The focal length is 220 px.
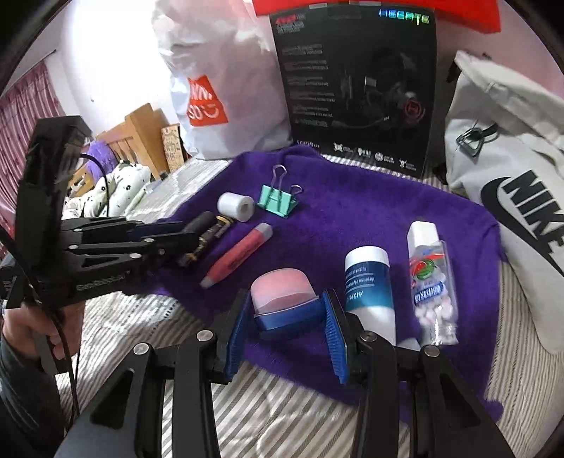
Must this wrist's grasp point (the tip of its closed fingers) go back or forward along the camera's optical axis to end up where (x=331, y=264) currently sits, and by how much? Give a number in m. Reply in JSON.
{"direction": "forward", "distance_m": 0.061}

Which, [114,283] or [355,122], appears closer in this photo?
[114,283]

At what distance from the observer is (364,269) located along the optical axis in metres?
0.144

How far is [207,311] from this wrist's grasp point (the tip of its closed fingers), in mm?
86

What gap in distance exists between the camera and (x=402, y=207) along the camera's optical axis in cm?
20.6

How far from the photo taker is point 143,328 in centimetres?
18.0

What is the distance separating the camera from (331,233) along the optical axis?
0.212m

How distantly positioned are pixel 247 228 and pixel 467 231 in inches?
9.35

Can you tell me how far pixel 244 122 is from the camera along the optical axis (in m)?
0.286

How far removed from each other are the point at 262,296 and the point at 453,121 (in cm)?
28.9

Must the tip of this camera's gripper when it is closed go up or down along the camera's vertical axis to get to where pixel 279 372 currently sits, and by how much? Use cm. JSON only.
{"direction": "down", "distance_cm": 4.4}

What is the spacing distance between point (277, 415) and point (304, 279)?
0.350 ft

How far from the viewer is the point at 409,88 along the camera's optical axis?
17.3 cm

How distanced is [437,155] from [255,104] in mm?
276

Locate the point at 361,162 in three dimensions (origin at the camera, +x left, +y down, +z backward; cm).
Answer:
(-11.0, -11.3, -29.2)

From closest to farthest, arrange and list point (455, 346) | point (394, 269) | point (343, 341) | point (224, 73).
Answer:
point (343, 341) < point (455, 346) < point (394, 269) < point (224, 73)

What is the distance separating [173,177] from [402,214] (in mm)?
396

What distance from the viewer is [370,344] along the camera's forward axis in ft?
0.235

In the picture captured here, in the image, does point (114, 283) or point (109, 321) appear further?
point (109, 321)

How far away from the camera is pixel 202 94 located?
237 mm

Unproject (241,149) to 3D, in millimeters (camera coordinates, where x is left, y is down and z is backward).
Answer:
(75, -150, -331)

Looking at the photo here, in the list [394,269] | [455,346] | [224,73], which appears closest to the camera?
[455,346]

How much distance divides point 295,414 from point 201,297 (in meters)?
0.132

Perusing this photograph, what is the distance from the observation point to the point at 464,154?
0.172 meters

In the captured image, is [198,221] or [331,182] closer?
[198,221]

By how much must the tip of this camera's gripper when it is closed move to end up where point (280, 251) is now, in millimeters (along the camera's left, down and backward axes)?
(8, -26, -80)

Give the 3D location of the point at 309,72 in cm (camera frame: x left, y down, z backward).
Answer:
(-3.0, -22.0, -22.3)
